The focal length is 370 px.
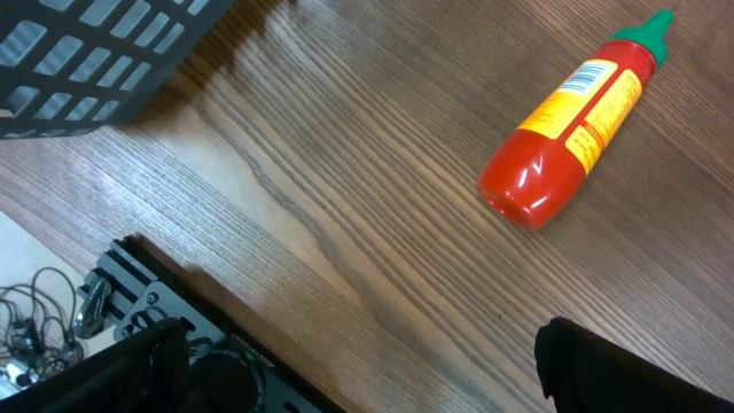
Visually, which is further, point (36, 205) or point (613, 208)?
point (36, 205)

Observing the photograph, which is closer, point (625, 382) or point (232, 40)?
point (625, 382)

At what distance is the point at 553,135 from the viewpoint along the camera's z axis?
25.1 centimetres

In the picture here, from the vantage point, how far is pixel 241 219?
32.2 centimetres

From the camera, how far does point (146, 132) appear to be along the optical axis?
1.047ft

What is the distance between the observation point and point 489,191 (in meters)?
0.272

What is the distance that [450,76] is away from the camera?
11.86 inches

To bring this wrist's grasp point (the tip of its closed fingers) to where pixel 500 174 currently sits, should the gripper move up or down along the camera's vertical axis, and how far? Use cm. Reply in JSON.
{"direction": "up", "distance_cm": 5.7}

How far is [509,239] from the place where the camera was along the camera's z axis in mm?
311

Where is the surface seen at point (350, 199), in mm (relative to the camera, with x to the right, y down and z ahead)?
(-15, -7, 315)

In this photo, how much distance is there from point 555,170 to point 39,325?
1.510ft

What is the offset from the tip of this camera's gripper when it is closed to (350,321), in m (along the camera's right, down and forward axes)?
(-0.014, 0.066, 0.230)

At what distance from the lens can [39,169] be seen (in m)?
0.327

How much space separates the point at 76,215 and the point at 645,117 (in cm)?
49.2

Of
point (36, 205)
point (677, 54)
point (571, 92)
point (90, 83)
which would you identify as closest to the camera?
point (90, 83)

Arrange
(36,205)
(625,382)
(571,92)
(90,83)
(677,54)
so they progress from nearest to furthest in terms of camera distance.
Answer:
(625,382) < (90,83) < (571,92) < (677,54) < (36,205)

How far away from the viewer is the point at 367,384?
33.0 cm

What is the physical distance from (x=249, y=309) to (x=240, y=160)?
131mm

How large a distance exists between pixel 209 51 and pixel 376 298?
25.3cm

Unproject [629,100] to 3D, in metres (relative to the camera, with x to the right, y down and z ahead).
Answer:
(0.181, -0.074, 0.256)

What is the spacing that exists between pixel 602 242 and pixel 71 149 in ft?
1.519

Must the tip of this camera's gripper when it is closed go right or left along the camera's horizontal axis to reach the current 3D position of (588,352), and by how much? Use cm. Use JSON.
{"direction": "right", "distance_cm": 4.8}

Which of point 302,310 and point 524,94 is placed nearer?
point 524,94

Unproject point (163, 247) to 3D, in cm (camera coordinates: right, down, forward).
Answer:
(-18.2, 3.5, 32.8)

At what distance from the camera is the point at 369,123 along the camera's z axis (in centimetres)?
30.8

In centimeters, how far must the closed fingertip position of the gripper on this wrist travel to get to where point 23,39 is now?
20.3

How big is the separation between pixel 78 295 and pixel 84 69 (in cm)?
22.6
